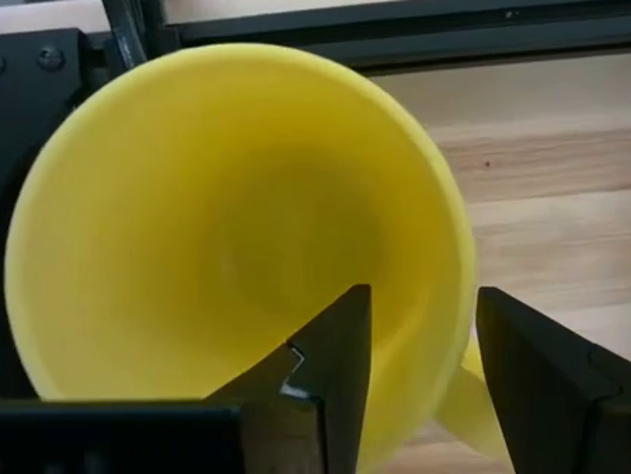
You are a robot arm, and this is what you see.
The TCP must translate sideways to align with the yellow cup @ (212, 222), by 0.064 m left.
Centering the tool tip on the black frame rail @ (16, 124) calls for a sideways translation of 0.140 m left.
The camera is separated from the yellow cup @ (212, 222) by 0.143 m.
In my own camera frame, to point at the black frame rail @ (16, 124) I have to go up.
